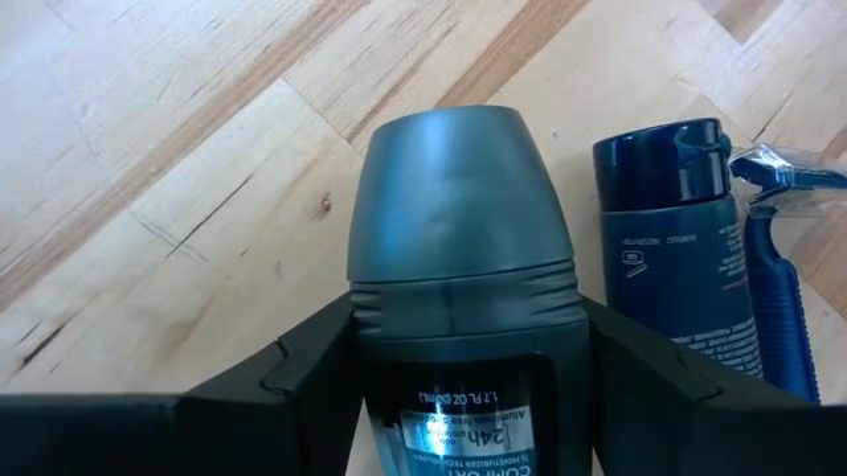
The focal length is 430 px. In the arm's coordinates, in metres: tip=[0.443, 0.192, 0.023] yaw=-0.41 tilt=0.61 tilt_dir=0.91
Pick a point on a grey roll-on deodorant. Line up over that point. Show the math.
Grey roll-on deodorant: at (457, 225)
Spot straight below the gripper: (465, 316)
Error right in the image ≈ -0.011 m
Error up in the image ≈ 0.013 m
Image right, in the arm's axes = (cos(yaw), sin(yaw)) = (cos(-0.41), sin(-0.41)) = (0.917, -0.399)
Image up, in the arm's axes = (-sin(yaw), cos(yaw)) = (0.399, 0.917)
Move = error right × image right + error up × image up = -0.011 × (0.917, -0.399) + 0.013 × (0.399, 0.917) = (-0.005, 0.016) m
Goal = tip + move = (0.443, 0.192) + (-0.005, 0.016) = (0.438, 0.208) m
Distance to move = √((-0.005)² + 0.016²) = 0.017 m
Already lined up (within 0.02 m)? 0.017 < 0.02, so yes
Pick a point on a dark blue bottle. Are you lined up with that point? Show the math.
Dark blue bottle: at (667, 225)
Spot straight below the gripper: (465, 316)
Error right in the image ≈ 0.037 m
Error up in the image ≈ 0.017 m
Image right, in the arm's axes = (cos(yaw), sin(yaw)) = (cos(-0.41), sin(-0.41)) = (0.917, -0.399)
Image up, in the arm's axes = (-sin(yaw), cos(yaw)) = (0.399, 0.917)
Move = error right × image right + error up × image up = 0.037 × (0.917, -0.399) + 0.017 × (0.399, 0.917) = (0.041, 0.001) m
Goal = tip + move = (0.443, 0.192) + (0.041, 0.001) = (0.484, 0.193) m
Distance to move = √(0.041² + 0.001²) = 0.041 m
Lined up (within 0.02 m)? 0.041 ≥ 0.02, so no
